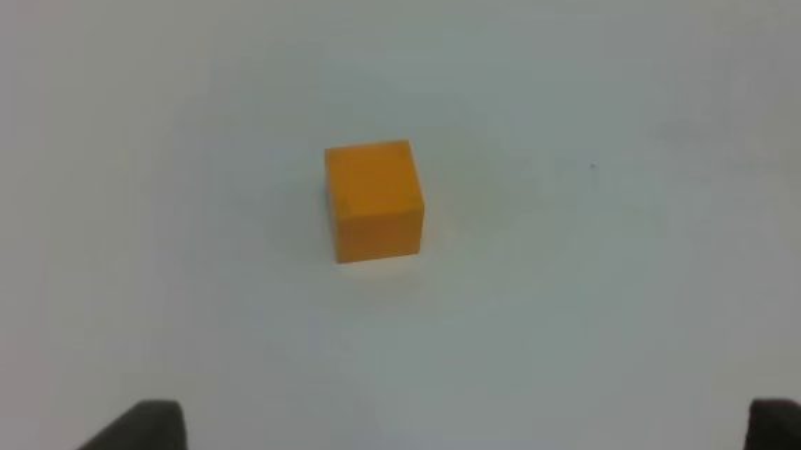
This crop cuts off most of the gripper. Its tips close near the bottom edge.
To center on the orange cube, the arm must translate left.
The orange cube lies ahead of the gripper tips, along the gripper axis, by 24 cm.
